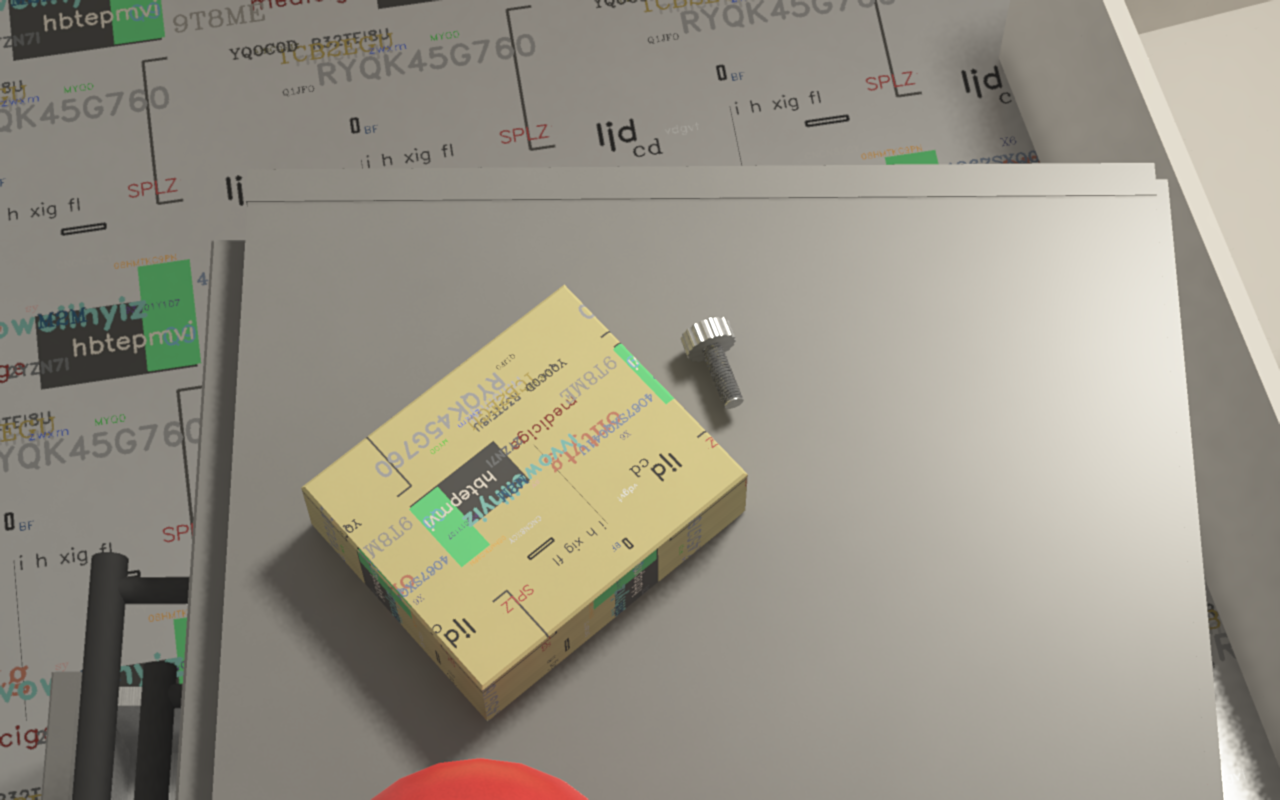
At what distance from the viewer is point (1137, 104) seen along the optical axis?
121.0cm

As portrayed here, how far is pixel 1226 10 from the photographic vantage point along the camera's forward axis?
1411mm

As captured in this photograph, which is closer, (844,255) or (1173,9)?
(844,255)

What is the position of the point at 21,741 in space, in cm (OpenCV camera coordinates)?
(-26.9, 14.8, 126.5)

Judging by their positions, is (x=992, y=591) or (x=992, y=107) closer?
(x=992, y=591)

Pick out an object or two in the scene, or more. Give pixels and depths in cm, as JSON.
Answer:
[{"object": "bolt", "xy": [712, 350], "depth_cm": 80.3}]

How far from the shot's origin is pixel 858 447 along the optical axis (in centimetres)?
80.1

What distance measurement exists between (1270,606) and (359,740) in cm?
55.6

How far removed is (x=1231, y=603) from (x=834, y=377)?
50.5cm

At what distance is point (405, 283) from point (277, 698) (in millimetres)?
127

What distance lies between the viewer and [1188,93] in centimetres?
139.4

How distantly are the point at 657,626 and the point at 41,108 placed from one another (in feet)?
2.340

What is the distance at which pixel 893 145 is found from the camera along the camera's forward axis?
4.548 feet

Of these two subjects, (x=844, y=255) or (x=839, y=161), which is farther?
(x=839, y=161)

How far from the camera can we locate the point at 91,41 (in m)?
1.414

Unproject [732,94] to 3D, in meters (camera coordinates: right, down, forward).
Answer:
(0.044, -0.147, 1.399)

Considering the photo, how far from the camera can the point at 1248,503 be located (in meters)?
1.203

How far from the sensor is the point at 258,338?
2.677 ft
